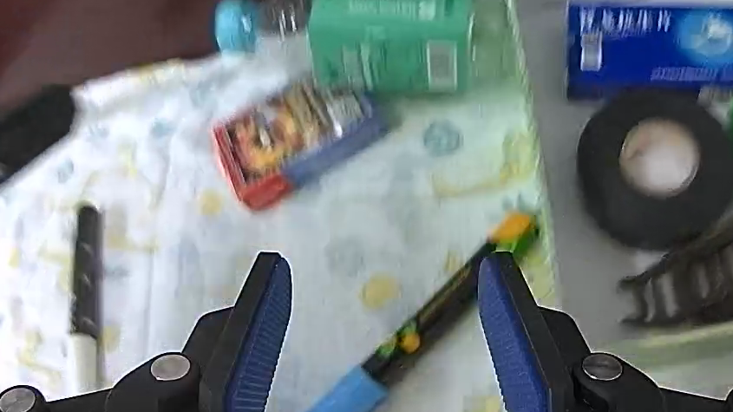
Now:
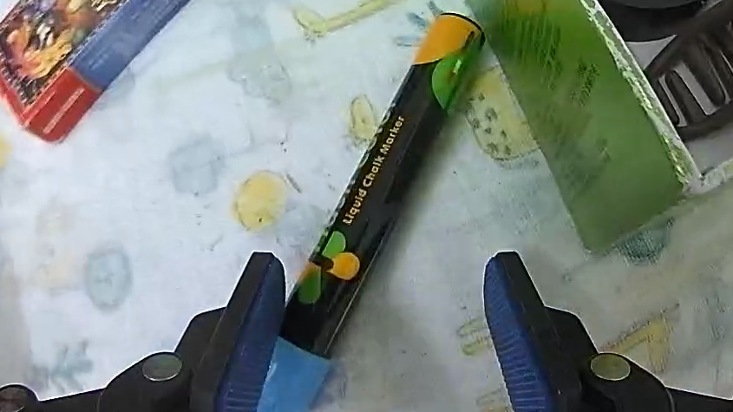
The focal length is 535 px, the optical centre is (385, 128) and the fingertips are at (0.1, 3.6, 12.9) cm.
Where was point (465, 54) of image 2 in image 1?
[522, 238]
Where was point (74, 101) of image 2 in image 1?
[276, 191]
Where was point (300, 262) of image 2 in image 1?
[389, 334]
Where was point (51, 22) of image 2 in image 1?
[270, 132]
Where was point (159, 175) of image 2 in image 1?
[321, 257]
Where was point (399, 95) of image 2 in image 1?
[477, 252]
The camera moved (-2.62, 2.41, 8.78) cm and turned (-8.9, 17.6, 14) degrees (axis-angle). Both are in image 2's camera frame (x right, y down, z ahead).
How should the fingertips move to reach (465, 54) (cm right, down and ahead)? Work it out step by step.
Same point in image 1: (522, 238)
Lens distortion: too large to triangulate
Depth ≈ 13.8 cm
Right of the camera = (x − centre x) × depth / focal length = (465 − 385) × 13.8 / 535 = 2.1 cm
Down from the camera = (y − centre y) × depth / focal length = (54 − 128) × 13.8 / 535 = -1.9 cm
Offset = (right, down, depth) − fingertips = (2.1, -1.9, 13.8) − (0.1, 3.6, 12.9) = (2.0, -5.5, 0.9) cm
Would the fingertips close on that exact spot? no
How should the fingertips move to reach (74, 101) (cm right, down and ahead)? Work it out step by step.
Same point in image 1: (276, 191)
Lens distortion: too large to triangulate
Depth ≈ 15.8 cm
Right of the camera ≈ -10.5 cm
Down from the camera ≈ -0.9 cm
Offset = (right, down, depth) − fingertips = (-10.5, -0.9, 15.8) − (0.1, 3.6, 12.9) = (-10.6, -4.5, 2.9) cm
Would the fingertips close on that exact spot? no
